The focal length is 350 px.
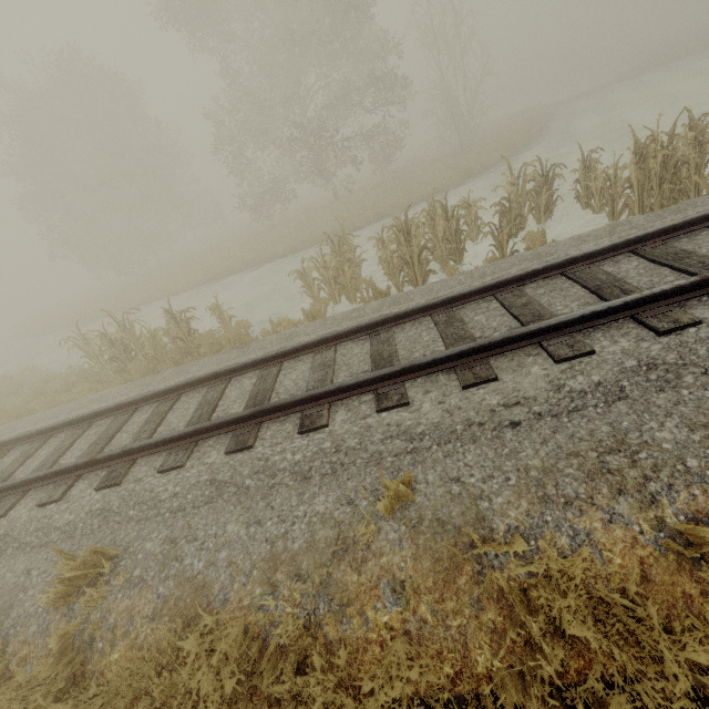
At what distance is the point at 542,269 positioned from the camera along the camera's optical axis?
5227 mm

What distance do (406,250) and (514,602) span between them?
6.72 meters

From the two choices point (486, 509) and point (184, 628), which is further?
point (184, 628)

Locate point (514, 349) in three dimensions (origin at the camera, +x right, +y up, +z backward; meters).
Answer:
(1.85, 0.06, -4.10)

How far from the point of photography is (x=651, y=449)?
2.80m

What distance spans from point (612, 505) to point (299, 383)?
3862 millimetres

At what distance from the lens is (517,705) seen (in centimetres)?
211

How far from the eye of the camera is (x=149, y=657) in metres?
3.00

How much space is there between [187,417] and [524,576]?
16.4ft

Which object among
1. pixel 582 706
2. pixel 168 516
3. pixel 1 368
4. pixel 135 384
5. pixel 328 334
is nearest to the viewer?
pixel 582 706

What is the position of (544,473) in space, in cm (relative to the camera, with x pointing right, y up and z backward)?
(158, -99, -294)

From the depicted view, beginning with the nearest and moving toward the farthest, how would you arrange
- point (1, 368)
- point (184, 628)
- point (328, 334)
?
point (184, 628), point (328, 334), point (1, 368)

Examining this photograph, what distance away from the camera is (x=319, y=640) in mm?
2787

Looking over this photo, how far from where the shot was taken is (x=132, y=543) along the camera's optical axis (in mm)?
3928

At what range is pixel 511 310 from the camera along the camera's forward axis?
190 inches

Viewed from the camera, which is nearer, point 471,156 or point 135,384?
point 135,384

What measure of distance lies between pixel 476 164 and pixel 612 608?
2198 centimetres

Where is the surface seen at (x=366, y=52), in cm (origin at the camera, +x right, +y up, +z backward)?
(72, 1868, -2194)

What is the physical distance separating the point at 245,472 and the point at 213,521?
577mm

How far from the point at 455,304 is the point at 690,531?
12.4ft

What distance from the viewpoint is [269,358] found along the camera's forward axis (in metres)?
6.05

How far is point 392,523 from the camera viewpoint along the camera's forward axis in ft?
10.0

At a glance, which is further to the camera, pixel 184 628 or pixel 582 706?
pixel 184 628
